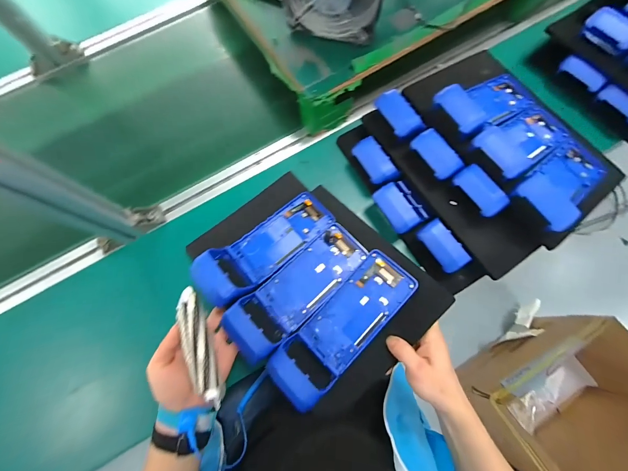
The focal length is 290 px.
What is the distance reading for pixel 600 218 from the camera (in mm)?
1351

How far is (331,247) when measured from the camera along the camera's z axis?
452mm

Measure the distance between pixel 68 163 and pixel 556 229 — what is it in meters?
0.754

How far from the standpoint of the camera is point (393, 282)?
0.403 m

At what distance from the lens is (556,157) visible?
0.480 m

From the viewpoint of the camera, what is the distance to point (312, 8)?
453mm

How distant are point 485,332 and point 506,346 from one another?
0.417m

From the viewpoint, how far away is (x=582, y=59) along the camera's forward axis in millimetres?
524

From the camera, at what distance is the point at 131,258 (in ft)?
1.776

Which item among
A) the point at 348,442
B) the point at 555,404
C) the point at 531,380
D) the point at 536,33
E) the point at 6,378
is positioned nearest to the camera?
the point at 348,442

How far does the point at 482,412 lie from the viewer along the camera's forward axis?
3.167ft

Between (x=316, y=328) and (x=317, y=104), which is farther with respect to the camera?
(x=317, y=104)

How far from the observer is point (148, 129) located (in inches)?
23.53

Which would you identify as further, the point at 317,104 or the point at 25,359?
the point at 25,359

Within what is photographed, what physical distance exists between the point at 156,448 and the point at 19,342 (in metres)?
0.372

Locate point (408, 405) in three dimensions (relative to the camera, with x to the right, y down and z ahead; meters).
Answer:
(0.167, 0.301, 0.505)

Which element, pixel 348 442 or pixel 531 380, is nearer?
pixel 348 442

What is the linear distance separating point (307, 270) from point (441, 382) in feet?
0.761

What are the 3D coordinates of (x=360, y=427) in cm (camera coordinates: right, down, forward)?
(5.9, 24.3, 36.1)

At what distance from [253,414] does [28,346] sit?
0.431m

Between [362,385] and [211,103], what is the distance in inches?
25.92

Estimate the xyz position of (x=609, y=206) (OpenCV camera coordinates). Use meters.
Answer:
(1.379, -0.134, 1.333)

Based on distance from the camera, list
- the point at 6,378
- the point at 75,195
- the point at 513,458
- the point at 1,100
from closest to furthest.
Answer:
the point at 75,195, the point at 6,378, the point at 1,100, the point at 513,458
